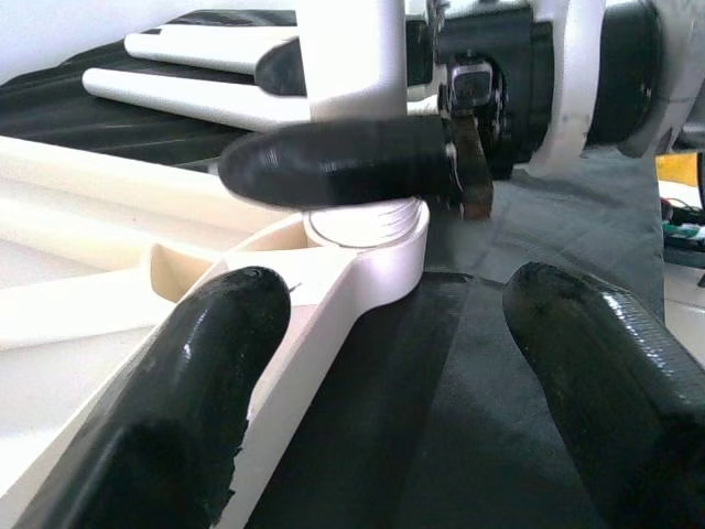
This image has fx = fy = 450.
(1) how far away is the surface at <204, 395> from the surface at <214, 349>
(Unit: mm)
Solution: ~7 millimetres
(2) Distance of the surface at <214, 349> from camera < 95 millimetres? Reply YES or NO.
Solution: YES
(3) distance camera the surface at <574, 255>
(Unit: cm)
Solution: Close to 24.5 centimetres.
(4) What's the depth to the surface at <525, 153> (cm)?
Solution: It's 13.0 centimetres away.
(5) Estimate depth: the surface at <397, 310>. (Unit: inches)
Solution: Roughly 8.6 inches from the viewpoint.
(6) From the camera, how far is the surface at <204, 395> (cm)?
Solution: Estimated at 6.3 centimetres.
